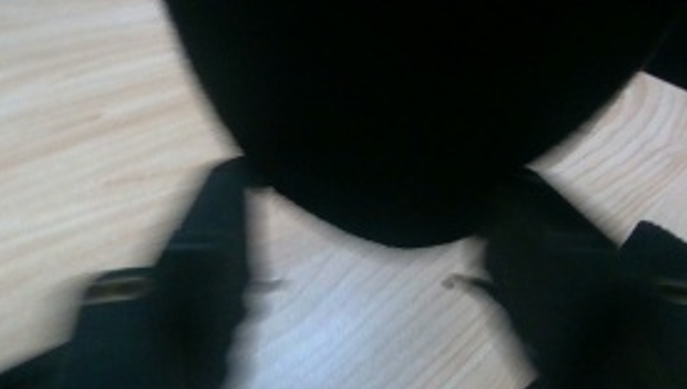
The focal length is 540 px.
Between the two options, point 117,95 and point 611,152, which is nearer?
point 117,95

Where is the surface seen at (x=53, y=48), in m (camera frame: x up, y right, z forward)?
(0.097, -0.192, 0.342)

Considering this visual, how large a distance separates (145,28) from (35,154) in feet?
0.520

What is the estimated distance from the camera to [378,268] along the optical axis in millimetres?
241

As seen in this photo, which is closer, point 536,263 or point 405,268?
point 536,263

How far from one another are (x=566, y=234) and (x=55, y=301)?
0.625ft

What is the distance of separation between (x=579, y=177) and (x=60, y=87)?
311mm

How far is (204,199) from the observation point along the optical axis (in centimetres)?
8.6

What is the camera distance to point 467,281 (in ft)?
0.801

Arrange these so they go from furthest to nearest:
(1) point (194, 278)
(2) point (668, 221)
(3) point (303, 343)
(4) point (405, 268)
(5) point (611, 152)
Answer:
(5) point (611, 152) → (2) point (668, 221) → (4) point (405, 268) → (3) point (303, 343) → (1) point (194, 278)

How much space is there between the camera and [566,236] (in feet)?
0.261

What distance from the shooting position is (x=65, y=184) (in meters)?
0.249

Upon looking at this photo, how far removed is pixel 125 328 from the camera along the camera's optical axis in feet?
0.201

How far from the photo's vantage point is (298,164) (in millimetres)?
92

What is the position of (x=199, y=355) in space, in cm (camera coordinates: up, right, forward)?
(-2.2, -2.0, 7.4)

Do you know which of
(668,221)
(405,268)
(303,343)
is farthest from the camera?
(668,221)

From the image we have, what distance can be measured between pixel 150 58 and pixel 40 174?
0.130 metres

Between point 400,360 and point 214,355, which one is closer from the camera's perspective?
point 214,355

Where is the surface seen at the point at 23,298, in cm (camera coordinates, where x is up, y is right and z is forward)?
(-4.0, -12.2, 19.9)

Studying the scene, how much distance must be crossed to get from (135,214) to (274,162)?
0.171 m

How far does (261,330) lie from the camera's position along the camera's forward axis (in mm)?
207

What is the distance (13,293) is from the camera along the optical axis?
7.89 inches
